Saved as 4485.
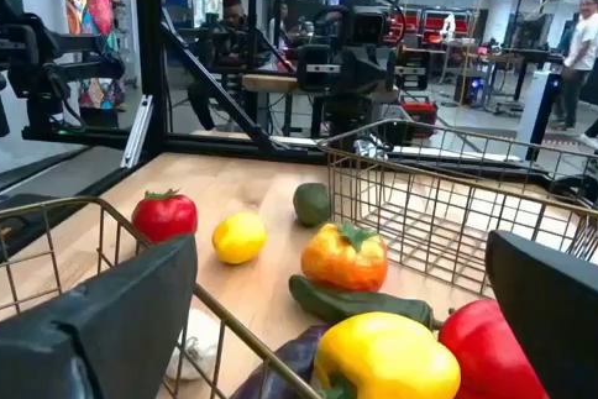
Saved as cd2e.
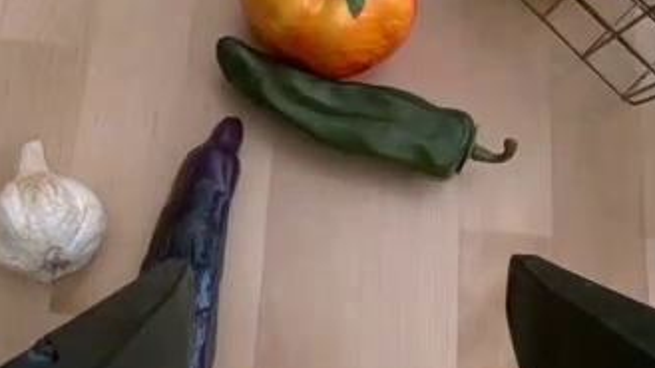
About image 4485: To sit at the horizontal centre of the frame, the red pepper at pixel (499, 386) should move left.
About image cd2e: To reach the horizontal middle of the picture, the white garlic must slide right.
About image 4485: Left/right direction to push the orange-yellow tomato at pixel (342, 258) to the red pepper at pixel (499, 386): right.
